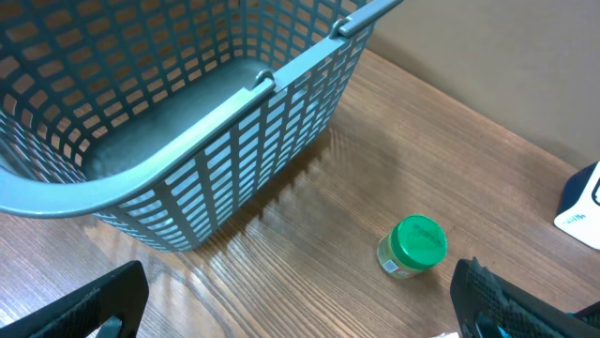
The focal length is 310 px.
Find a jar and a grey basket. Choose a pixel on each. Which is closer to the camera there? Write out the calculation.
Jar: pixel (413, 247), depth ~ 37.6 cm
Grey basket: pixel (170, 97), depth ~ 53.0 cm
Compare the depths: 37.6 < 53.0
Closer: jar
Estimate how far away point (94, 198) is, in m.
0.162
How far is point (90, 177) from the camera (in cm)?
43.6
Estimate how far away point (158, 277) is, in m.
0.401
